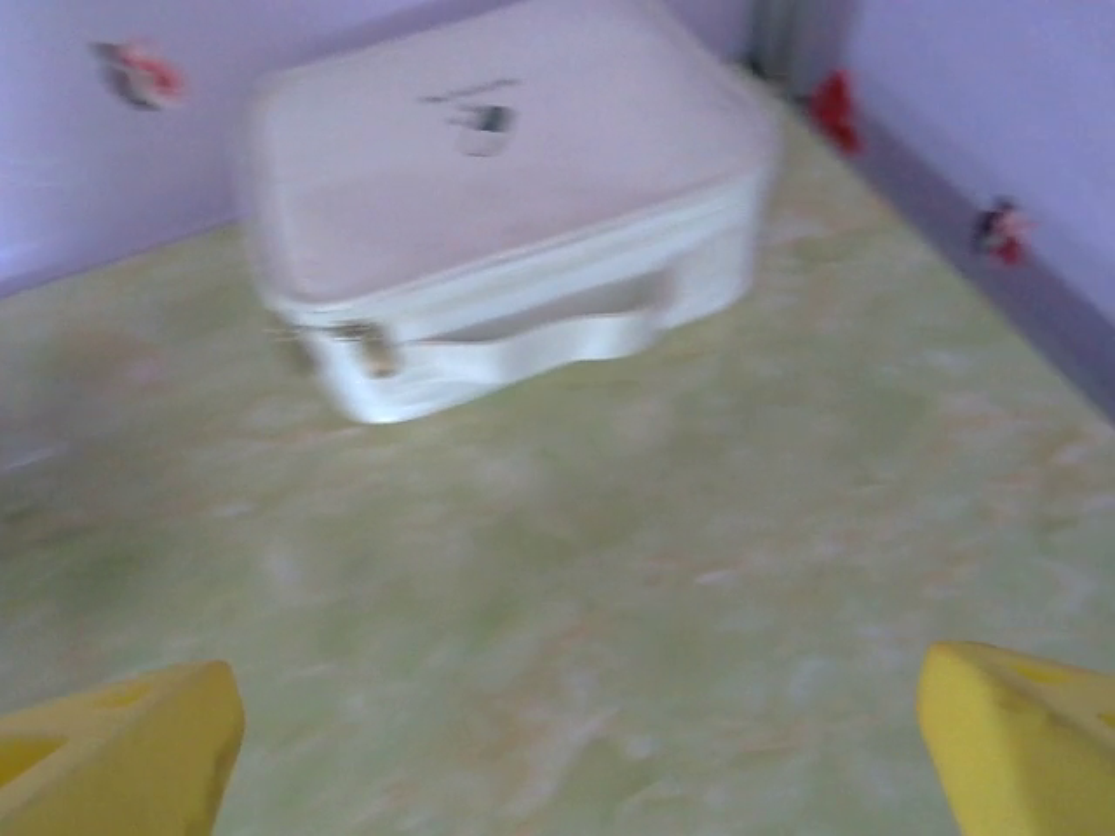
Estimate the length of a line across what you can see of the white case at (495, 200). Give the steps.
Real span ≈ 25.8 cm
Edge pixels: (255, 272), (774, 118)
Span in pixels = √((774 - 255)² + (272 - 118)²) = 541 px
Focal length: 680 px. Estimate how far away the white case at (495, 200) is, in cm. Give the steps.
Depth = focal length × real span / span in pixels = 680 × 25.8 / 541 = 32.4 cm
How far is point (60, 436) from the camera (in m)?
0.39
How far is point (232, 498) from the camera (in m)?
0.35
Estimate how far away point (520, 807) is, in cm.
26.0
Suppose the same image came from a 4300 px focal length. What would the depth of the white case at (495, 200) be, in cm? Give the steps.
Depth = focal length × real span / span in pixels = 4300 × 25.8 / 541 = 205.1 cm
